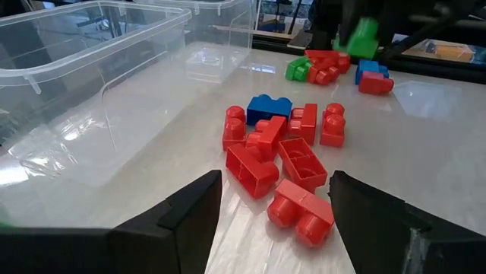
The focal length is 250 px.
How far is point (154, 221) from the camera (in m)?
0.063
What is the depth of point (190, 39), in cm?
38.9
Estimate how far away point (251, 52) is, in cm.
64.3
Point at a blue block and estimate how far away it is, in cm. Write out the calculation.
Location: (266, 107)
Edges: (247, 109), (291, 109)
Size in the image = 291 - 247 = 44 px
Actual size ≈ 6.5 cm
Distance from the camera = focal length * actual size / size in the image = 250 * 6.5 / 44 = 36.9 cm
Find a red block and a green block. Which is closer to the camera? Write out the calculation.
Red block: pixel (296, 206), depth ≈ 23.7 cm
Green block: pixel (301, 60), depth ≈ 51.6 cm
Comparison: 23.7 < 51.6
Closer: red block
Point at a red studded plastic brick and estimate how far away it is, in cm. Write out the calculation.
Location: (302, 122)
Edges: (288, 122), (315, 125)
Size in the image = sqrt((315 - 288)^2 + (125 - 122)^2) = 27 px
Actual size ≈ 3.6 cm
Distance from the camera = focal length * actual size / size in the image = 250 * 3.6 / 27 = 33.3 cm
